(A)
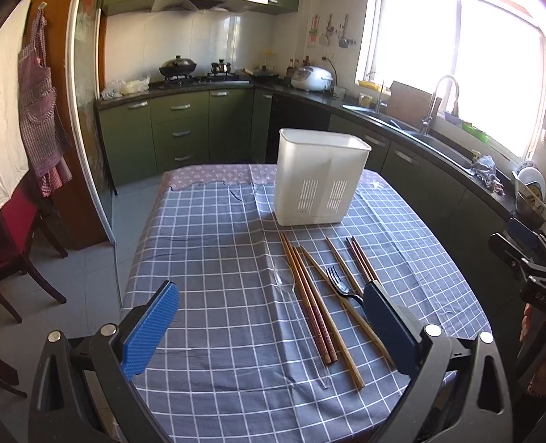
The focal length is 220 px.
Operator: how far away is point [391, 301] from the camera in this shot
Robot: about 0.082 m
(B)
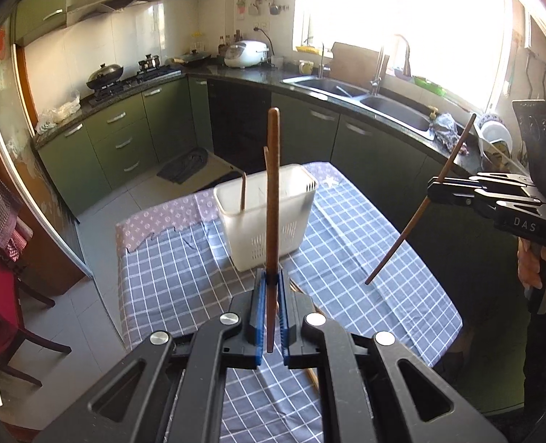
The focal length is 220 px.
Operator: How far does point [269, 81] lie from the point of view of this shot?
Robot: about 1.029 m
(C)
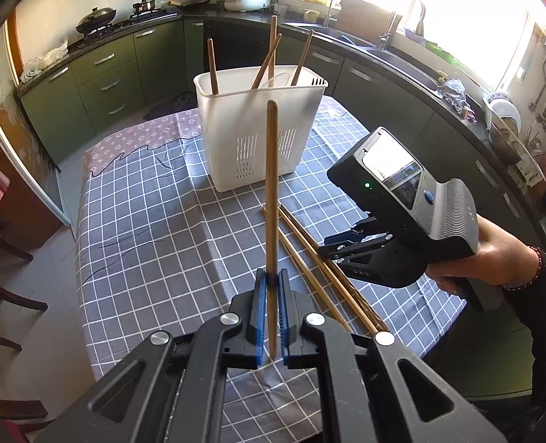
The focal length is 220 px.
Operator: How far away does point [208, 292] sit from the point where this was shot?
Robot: about 0.240 m
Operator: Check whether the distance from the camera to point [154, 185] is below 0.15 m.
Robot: no
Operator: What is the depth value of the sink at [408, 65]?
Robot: about 0.771 m
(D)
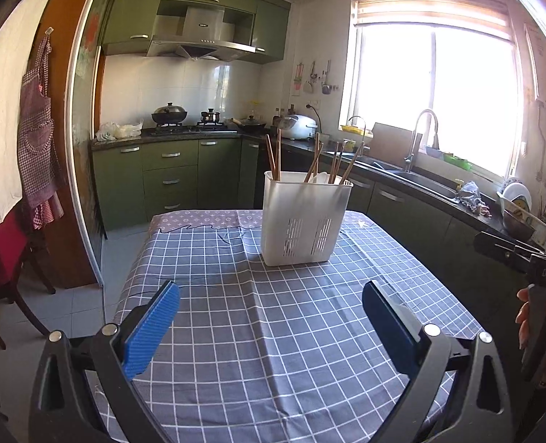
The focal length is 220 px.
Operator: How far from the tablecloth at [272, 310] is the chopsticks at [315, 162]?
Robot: about 0.224 m
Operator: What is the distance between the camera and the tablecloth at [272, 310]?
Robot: about 0.300 m
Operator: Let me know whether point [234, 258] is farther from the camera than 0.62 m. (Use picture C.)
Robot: no
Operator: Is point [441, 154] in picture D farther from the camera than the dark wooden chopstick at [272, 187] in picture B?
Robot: yes
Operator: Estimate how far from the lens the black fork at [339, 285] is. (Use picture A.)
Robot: about 0.306 m
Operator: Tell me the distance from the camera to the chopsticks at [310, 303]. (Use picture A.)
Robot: about 0.281 m
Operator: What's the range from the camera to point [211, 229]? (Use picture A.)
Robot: about 0.371 m
